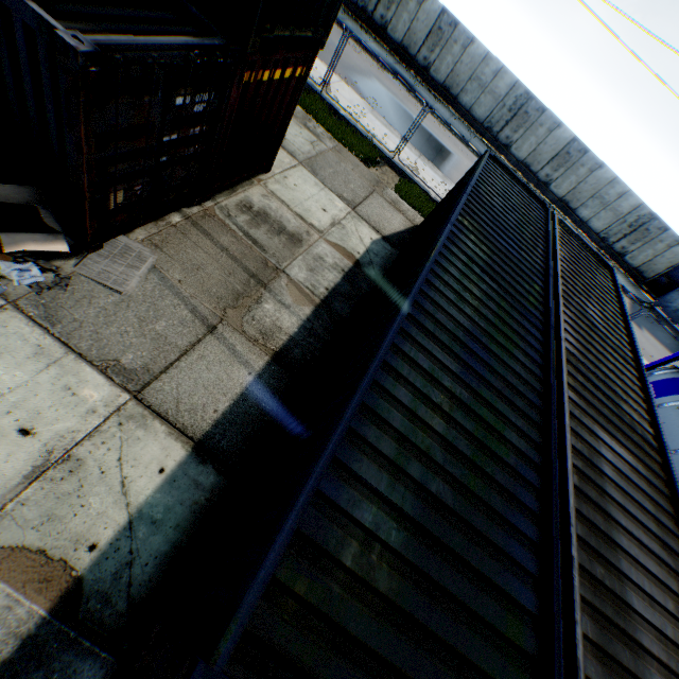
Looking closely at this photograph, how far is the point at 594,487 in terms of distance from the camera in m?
4.28

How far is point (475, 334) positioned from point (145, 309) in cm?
512

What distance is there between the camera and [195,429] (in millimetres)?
5016

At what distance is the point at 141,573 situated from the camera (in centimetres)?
395

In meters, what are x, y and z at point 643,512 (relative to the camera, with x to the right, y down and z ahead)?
(4.07, 2.33, 4.55)

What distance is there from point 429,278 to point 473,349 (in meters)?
1.15

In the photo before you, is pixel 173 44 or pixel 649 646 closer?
pixel 649 646

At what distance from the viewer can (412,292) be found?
4.18 m

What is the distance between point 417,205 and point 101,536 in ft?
41.6

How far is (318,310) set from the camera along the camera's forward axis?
7473 mm

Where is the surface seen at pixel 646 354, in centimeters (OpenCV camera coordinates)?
(1648, 83, 1822)

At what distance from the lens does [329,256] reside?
8.60m

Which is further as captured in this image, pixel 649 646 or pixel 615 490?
pixel 615 490

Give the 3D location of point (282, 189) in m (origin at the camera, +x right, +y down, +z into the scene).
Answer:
(-1.51, -3.99, 9.02)

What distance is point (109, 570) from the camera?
3834mm

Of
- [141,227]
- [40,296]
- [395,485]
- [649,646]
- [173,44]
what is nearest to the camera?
[395,485]

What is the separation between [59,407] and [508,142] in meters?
27.4

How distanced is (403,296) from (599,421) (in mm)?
3712

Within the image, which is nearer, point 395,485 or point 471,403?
point 395,485

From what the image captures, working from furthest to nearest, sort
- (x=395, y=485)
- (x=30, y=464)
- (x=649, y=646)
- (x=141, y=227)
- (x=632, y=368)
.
(x=632, y=368)
(x=141, y=227)
(x=30, y=464)
(x=649, y=646)
(x=395, y=485)

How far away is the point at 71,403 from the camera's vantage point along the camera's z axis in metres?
4.42

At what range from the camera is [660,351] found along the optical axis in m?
19.8

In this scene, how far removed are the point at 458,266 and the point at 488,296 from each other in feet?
2.23
